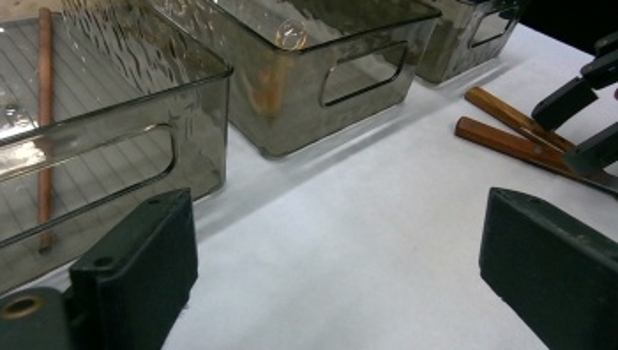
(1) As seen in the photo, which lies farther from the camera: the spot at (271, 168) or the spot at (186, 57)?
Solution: The spot at (271, 168).
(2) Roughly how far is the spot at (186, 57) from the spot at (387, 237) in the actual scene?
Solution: Approx. 0.15 m.
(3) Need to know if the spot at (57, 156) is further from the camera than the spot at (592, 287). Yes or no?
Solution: Yes.
